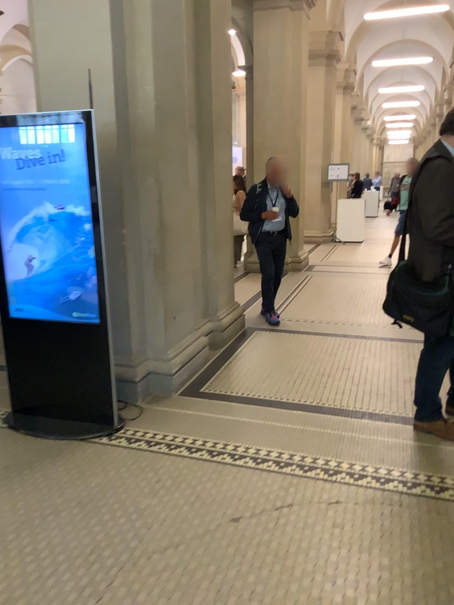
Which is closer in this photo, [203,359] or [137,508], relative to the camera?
[137,508]

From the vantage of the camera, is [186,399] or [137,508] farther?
[186,399]

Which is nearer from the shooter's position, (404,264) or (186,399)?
(404,264)

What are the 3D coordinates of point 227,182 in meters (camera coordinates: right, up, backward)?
(-0.01, 1.08, -4.56)

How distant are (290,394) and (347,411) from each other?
1.44ft

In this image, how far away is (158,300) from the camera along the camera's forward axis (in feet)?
11.3

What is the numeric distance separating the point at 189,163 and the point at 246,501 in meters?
2.82

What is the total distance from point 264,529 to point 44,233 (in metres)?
1.98

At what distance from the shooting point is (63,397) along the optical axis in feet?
10.1

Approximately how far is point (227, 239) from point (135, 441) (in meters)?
2.43

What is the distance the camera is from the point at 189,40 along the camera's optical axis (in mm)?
4020

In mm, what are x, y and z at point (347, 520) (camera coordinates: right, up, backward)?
(523, -960, -2197)

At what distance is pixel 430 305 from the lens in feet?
8.38

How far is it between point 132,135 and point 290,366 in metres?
2.11

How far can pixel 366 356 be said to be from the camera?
4.16 meters

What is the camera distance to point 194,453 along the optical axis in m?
2.75

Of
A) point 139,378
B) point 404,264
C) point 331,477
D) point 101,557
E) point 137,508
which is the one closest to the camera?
point 101,557

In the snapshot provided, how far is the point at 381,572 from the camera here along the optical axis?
6.24 feet

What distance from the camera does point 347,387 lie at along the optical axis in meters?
3.58

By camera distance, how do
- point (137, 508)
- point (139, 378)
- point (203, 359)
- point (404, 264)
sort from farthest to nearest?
point (203, 359), point (139, 378), point (404, 264), point (137, 508)

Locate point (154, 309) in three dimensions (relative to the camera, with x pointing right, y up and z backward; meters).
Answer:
(-0.51, -0.06, -3.45)

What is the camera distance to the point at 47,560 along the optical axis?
1980mm

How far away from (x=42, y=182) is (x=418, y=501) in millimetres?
2552
